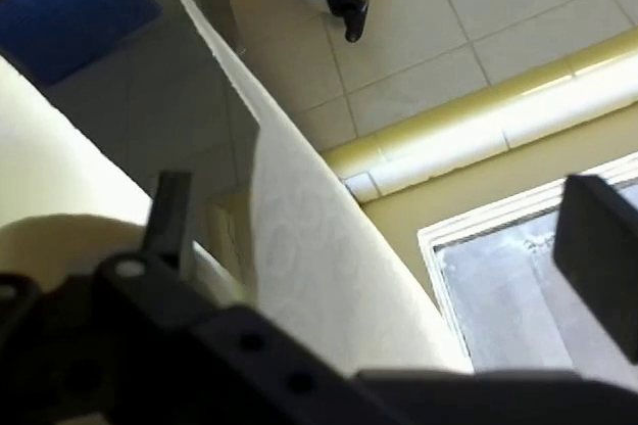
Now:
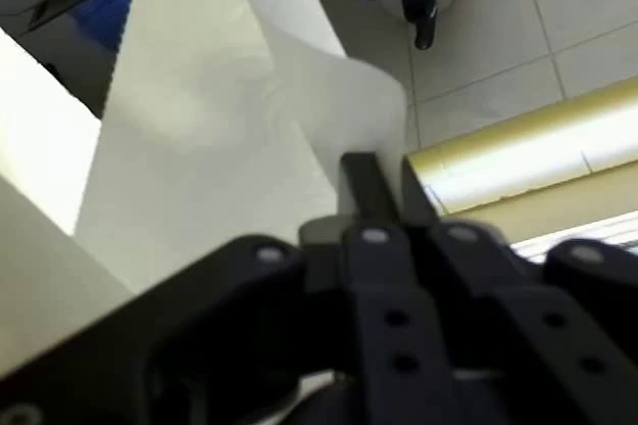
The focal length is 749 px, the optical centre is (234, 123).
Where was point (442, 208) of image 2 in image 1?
[376, 191]
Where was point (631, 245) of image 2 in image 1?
[547, 212]
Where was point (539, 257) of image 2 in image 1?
[471, 230]
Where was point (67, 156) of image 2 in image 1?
[62, 172]
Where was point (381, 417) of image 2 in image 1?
on the gripper
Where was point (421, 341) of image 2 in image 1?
on the gripper
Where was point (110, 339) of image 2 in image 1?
on the gripper
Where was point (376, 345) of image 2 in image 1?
on the gripper
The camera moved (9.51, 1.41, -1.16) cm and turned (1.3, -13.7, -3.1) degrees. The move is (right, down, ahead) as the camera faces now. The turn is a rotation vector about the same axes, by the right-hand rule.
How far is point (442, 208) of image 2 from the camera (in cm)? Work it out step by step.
In image 1: (376, 191)
Lens distortion: small
Corrected for the turn = (376, 191) rotated by (-1.3, 13.7, 3.1) degrees = (570, 228)
Disparity in x = 570 - 442 = 128 px
Pixels from centre = 570 - 234 = 336 px
Depth = (focal length * move right - pixels from centre * move ahead) / disparity = (749 * 9.51 - 336 * (-1.16)) / 128 = (7122.99 - (-389.76)) / 128 = 7512.75 / 128 = 58.7 cm
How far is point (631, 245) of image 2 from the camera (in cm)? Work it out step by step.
In image 1: (547, 212)
Lens distortion: small
Corrected for the turn = (547, 212) rotated by (-1.3, 13.7, 3.1) degrees = (780, 268)
Disparity in x = 780 - 631 = 149 px
Pixels from centre = 780 - 234 = 546 px
Depth = (focal length * move right - pixels from centre * move ahead) / disparity = (749 * 9.51 - 546 * (-1.16)) / 149 = (7122.99 - (-633.36)) / 149 = 7756.35 / 149 = 52.1 cm
